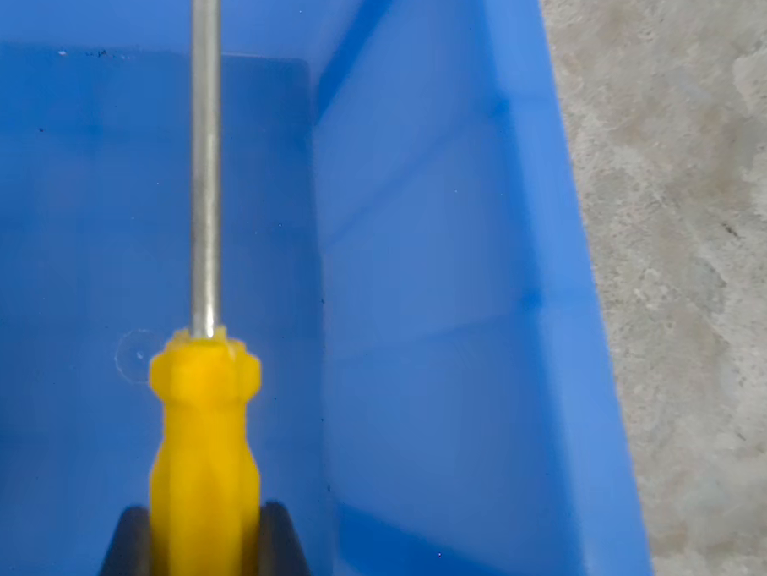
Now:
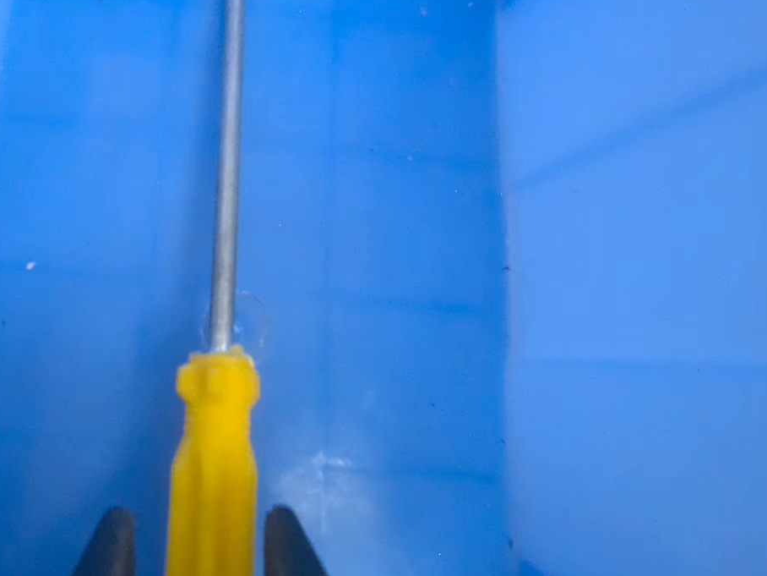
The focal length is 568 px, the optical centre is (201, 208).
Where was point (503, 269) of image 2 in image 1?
[325, 301]
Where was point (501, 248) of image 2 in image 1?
[323, 287]
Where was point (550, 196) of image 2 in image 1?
[342, 250]
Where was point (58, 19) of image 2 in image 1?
[13, 151]
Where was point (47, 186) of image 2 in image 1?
[9, 269]
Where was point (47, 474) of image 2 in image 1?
[16, 470]
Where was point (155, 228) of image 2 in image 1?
[86, 292]
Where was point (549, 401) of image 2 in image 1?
[348, 385]
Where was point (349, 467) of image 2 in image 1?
hidden
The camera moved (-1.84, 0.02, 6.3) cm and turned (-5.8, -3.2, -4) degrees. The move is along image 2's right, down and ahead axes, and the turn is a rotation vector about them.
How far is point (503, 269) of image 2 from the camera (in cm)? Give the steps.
Match in image 1: (325, 301)
Lens distortion: small
With the camera's turn undone = (325, 301) rotated by (5.8, 3.2, 4) degrees = (352, 253)
Disparity in x = 352 − 503 = -151 px
Pixels from centre = 352 − 201 = 151 px
Depth = (focal length × move right − pixels from centre × move ahead) ÷ disparity = (568 × (-1.84) − 151 × 6.3) ÷ (-151) = (-1045.12 − 951.3) ÷ (-151) = -1996.42 ÷ (-151) = 13.2 cm
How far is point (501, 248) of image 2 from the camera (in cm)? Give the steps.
Match in image 1: (323, 287)
Lens distortion: small
With the camera's turn undone = (323, 287) rotated by (5.8, 3.2, 4) degrees = (351, 239)
Disparity in x = 351 − 501 = -150 px
Pixels from centre = 351 − 201 = 150 px
Depth = (focal length × move right − pixels from centre × move ahead) ÷ disparity = (568 × (-1.84) − 150 × 6.3) ÷ (-150) = (-1045.12 − 945) ÷ (-150) = -1990.12 ÷ (-150) = 13.3 cm
